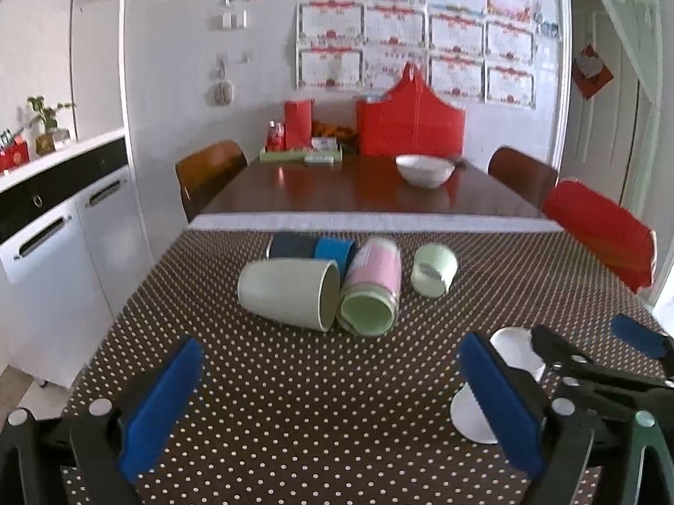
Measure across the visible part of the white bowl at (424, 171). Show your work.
Actual span ~ 15.2 cm
Opposite edges: (397, 167), (450, 175)
Span in the image = sqrt((450 - 397)**2 + (175 - 167)**2) = 54 px
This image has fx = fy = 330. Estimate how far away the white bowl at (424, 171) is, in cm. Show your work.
Distance = focal length * actual span / span in the image = 330 * 15.2 / 54 = 92.9 cm
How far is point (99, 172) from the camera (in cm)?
118.8
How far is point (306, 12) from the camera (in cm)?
116.6
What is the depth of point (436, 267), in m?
0.427
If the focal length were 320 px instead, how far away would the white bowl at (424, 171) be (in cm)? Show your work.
Distance = focal length * actual span / span in the image = 320 * 15.2 / 54 = 90.1 cm
